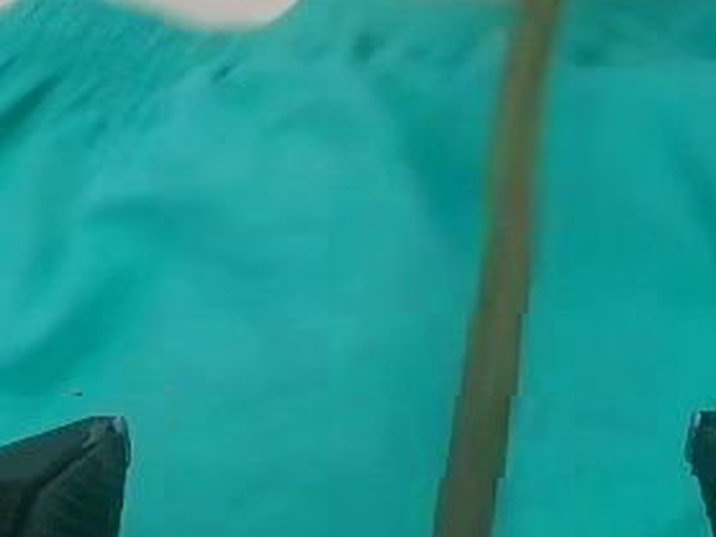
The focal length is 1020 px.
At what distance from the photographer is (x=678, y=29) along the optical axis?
0.261 meters

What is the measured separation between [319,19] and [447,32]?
0.108 ft

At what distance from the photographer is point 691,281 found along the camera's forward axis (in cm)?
19.9

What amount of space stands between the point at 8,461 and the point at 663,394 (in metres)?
0.136

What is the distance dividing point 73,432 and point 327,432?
0.320ft

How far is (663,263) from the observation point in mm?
201

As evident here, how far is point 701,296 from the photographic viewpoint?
197 mm

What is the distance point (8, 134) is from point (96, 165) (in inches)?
1.34

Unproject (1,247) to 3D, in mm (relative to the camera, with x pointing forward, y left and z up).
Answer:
(241, 85, 5)

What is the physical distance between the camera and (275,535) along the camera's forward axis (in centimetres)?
17.9

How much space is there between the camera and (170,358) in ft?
0.680

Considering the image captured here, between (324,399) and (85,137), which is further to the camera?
(85,137)

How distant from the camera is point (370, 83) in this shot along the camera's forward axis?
0.238m

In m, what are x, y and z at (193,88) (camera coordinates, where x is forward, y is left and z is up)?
(0.258, 0.041, 0.045)

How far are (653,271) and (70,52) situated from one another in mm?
168

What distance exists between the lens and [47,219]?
0.244 meters

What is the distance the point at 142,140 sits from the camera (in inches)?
9.90

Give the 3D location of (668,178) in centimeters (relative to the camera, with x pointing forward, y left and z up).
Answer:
(20.5, -6.2, 1.8)

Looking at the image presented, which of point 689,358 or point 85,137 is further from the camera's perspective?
point 85,137

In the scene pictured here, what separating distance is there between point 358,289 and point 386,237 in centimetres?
1.3
